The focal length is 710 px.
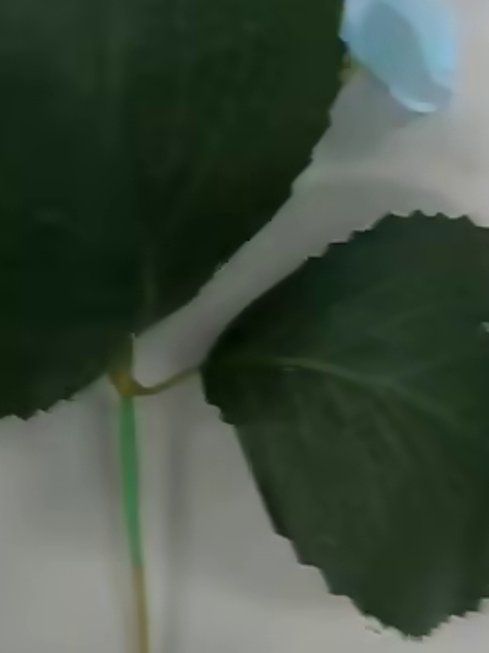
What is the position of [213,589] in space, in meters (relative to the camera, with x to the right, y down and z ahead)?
(-0.008, 0.069, 0.179)

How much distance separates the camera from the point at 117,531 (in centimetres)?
18.2

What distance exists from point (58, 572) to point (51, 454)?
0.034 m

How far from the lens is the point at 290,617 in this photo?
17.7 cm

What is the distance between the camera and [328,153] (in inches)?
6.48

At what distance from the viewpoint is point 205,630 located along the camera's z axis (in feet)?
0.592

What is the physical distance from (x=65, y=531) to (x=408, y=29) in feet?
0.482

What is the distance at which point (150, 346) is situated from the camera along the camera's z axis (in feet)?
0.576

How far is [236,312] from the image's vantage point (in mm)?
171

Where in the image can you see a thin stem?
[141, 637]

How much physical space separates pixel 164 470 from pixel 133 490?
0.40 inches

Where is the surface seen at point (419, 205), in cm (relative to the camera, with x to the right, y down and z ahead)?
(3.9, -2.7, 16.3)

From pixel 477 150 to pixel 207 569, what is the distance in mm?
119

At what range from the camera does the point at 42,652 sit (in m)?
0.189

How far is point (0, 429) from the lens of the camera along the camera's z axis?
0.184 meters
